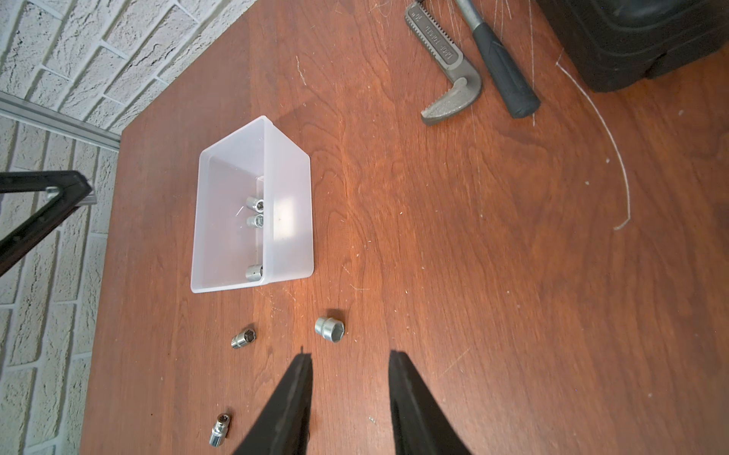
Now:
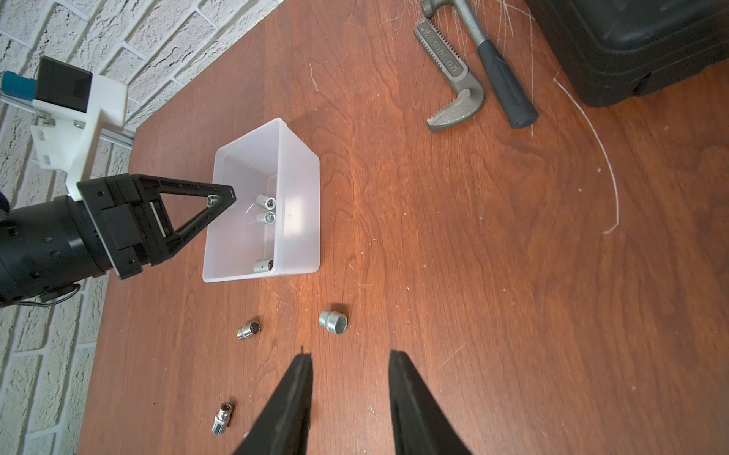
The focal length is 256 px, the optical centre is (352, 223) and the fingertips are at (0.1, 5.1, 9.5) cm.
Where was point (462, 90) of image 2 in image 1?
[458, 79]
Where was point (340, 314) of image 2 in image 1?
[337, 320]
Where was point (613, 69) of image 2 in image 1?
[624, 50]
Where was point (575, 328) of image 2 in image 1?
[585, 332]
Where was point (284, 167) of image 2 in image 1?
[270, 168]
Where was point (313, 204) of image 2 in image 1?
[305, 206]
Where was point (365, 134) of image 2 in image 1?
[356, 129]
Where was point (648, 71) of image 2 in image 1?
[663, 50]
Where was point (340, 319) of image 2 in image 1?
[336, 326]
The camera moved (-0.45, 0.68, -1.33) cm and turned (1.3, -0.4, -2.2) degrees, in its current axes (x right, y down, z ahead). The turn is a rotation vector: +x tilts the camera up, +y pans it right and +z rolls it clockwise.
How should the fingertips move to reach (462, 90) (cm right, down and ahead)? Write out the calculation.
Match in image 1: (458, 79)
Lens distortion: small
Corrected for the turn = (458, 79) rotated by (-1.3, 0.4, 2.2) degrees = (464, 90)
Parallax in x = 464 - 462 = 2 px, too small to triangulate
Depth: about 21.9 cm
Right of the camera: about 9.5 cm
Down from the camera: about -10.6 cm
Offset = (right, down, depth) - fingertips = (9.5, -10.6, 21.9) - (0.1, 5.1, 9.5) = (9.4, -15.7, 12.4) cm
Between the fingers? no
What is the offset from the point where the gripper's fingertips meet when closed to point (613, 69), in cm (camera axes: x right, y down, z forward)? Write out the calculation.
Match in image 1: (624, 50)
Lens distortion: small
Corrected for the turn = (624, 50) rotated by (-1.3, 0.4, 2.2) degrees = (630, 68)
Parallax in x = 630 - 613 = 17 px
Pixels from centre = 630 - 352 = 278 px
Depth = (focal length * move right - pixels from centre * move ahead) / parallax = (256 * (-0.45) - 278 * (-1.33)) / 17 = (-115.2 - (-369.74)) / 17 = 254.54 / 17 = 15.0 cm
Right of the camera: about 15.4 cm
Down from the camera: about -8.4 cm
Offset = (right, down, depth) - fingertips = (15.4, -8.4, 15.0) - (0.1, 5.1, 9.5) = (15.3, -13.5, 5.5) cm
Between the fingers? no
